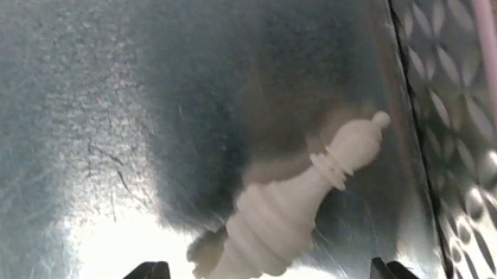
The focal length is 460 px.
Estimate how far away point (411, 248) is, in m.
0.12
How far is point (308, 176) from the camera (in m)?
0.10
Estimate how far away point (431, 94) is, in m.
0.09
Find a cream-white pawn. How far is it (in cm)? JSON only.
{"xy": [271, 224], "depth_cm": 9.8}
